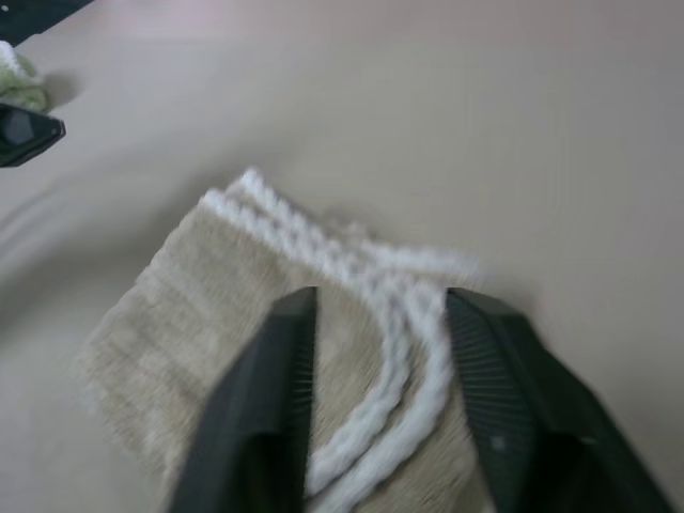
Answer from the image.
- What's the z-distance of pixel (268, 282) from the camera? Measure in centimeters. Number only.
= 20.4
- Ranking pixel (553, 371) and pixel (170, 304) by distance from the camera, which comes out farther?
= pixel (170, 304)
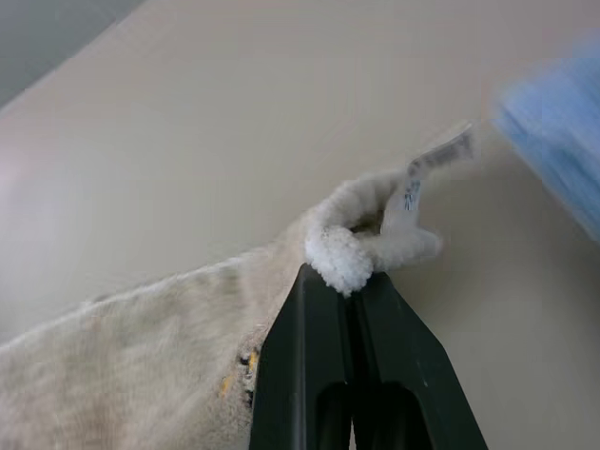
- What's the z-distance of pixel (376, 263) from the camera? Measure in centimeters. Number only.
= 7.9
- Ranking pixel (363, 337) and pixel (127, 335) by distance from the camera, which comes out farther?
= pixel (127, 335)
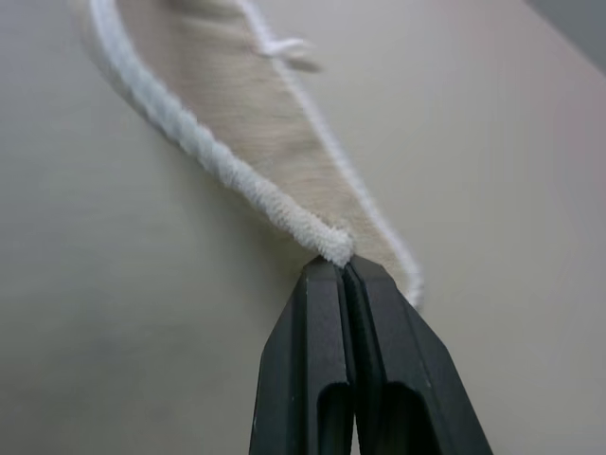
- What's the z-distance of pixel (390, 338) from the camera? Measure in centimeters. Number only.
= 6.5
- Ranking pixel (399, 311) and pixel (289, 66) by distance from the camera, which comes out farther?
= pixel (289, 66)
